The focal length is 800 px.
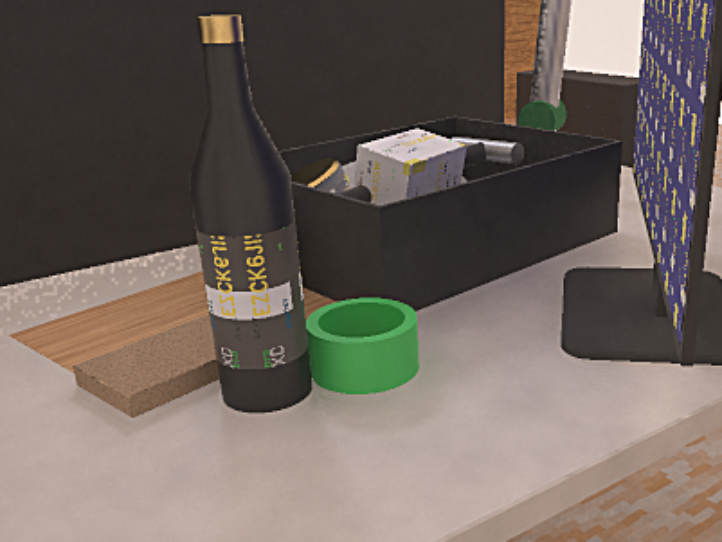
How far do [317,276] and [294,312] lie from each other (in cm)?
24.3

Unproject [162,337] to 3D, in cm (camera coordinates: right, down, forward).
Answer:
(-18.2, 6.3, 76.5)

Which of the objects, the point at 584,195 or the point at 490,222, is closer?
the point at 490,222

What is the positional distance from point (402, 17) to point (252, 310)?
971mm

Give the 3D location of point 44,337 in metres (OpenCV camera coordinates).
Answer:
(-0.314, 0.068, 0.836)

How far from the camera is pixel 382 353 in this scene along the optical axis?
2.184 feet

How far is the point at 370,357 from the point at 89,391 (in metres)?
0.247

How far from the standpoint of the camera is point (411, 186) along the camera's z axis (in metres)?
0.898

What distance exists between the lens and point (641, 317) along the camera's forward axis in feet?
2.481

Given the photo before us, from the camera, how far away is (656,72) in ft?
2.472

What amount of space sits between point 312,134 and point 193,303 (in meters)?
0.604

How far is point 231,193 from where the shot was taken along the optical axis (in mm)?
597

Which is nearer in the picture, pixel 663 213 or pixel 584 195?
pixel 663 213

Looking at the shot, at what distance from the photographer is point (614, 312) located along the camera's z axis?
773 millimetres

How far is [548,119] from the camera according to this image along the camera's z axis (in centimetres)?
120.7

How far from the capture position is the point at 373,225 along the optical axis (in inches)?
30.90

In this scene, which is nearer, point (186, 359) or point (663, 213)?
point (663, 213)
